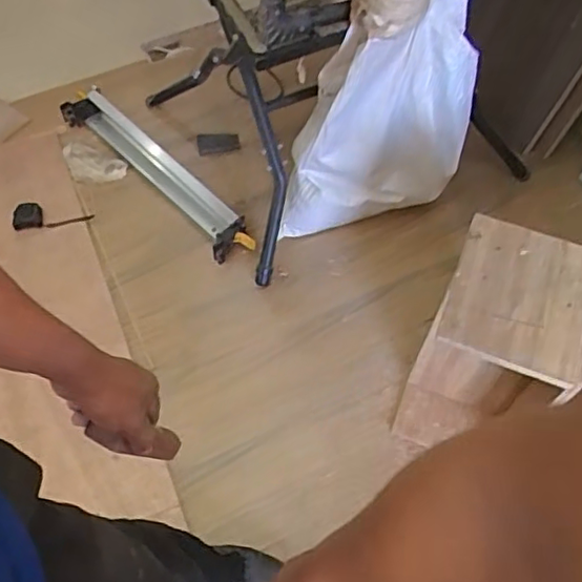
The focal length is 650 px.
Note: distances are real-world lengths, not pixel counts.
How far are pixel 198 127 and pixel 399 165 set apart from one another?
68.2cm

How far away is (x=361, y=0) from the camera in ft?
3.470

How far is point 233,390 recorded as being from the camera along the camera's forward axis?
142.8 centimetres

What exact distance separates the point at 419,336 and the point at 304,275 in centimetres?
29.7

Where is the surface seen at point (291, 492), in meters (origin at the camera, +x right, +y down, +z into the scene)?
(0.000, 0.402, 1.332)

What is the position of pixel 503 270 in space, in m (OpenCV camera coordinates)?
(0.332, -0.033, 1.031)

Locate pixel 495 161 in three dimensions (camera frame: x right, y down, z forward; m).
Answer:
(0.507, -0.323, 1.626)

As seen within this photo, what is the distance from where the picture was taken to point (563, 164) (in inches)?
64.54

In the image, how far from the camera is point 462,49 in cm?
120.3

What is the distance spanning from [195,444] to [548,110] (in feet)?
3.872

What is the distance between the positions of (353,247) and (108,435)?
1006mm

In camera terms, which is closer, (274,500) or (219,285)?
(274,500)

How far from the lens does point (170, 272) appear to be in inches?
60.76

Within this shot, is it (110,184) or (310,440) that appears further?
(110,184)

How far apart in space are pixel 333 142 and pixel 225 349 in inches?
20.56

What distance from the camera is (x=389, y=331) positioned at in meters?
1.467

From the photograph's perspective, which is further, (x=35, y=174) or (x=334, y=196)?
(x=35, y=174)

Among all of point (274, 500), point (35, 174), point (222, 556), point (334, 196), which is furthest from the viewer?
point (35, 174)

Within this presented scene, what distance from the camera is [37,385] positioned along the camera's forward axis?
130.7cm

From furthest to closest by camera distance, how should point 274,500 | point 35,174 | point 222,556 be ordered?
point 35,174 > point 274,500 > point 222,556

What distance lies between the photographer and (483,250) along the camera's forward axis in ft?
3.434

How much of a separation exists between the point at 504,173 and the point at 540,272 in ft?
2.255

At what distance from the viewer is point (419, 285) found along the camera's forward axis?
1.558 meters
